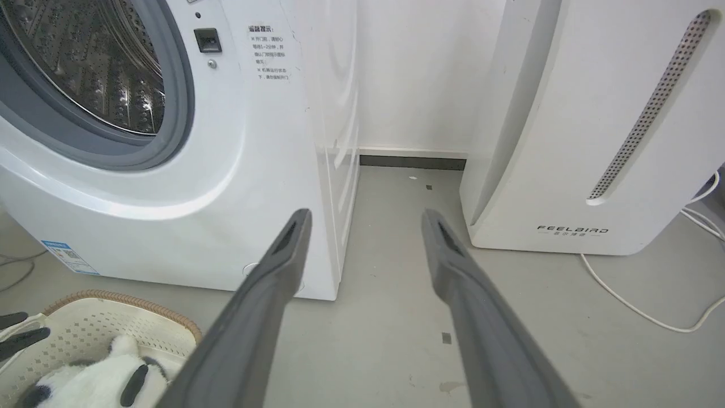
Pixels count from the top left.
Relative to the plush toy at column 97, row 385, the basket at column 114, row 297 is further back by 6.4 cm.
Of the white FEELBIRD appliance at column 566, row 142 and the washing machine at column 226, row 170, nearest the camera position is the washing machine.
The point at column 178, row 218 is farther from the camera than the point at column 568, row 18 by 8.7 cm.
